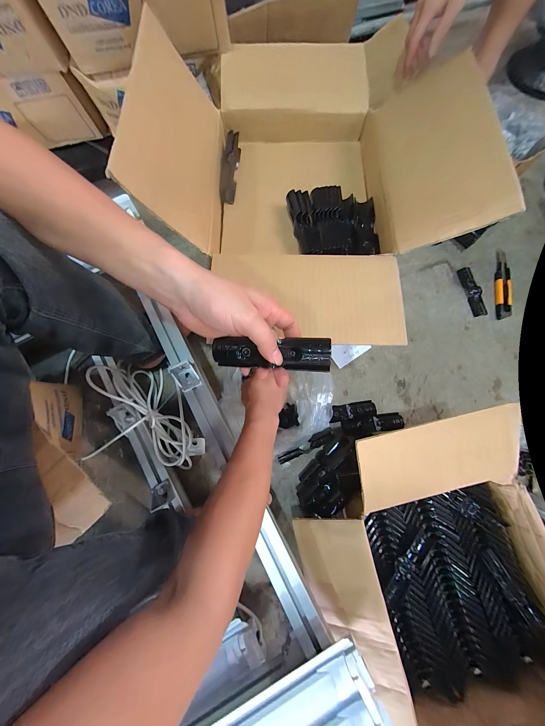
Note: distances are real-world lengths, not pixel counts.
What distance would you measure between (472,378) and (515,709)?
55.3cm

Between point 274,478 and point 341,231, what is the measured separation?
1.659 feet

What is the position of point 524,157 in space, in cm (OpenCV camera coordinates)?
(63.8, -51.9, 63.2)

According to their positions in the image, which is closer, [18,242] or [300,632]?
[18,242]

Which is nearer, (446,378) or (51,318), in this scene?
(51,318)

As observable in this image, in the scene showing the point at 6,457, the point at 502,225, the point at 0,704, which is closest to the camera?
the point at 0,704

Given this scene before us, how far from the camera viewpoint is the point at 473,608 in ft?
1.414

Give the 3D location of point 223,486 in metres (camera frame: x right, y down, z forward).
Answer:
(-0.056, 0.142, 0.288)

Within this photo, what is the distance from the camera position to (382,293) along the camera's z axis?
1.134 ft

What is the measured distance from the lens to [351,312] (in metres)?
0.337

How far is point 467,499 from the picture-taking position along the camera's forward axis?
45.9cm

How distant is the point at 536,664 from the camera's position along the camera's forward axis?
0.430m

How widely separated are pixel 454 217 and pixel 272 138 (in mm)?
378

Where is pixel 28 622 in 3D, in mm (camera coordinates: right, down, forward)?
(-148, 158, 152)

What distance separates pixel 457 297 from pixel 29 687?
84.8 centimetres

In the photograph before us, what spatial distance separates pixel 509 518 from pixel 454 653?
240 mm

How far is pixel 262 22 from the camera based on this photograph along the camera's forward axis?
20.52 inches

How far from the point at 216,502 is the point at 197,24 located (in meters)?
0.731

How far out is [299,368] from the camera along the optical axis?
0.276m

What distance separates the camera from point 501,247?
65.8cm

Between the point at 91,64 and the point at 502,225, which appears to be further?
the point at 502,225

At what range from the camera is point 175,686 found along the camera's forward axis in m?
0.171

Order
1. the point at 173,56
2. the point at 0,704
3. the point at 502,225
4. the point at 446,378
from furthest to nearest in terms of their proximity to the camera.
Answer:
the point at 502,225 > the point at 446,378 > the point at 173,56 > the point at 0,704
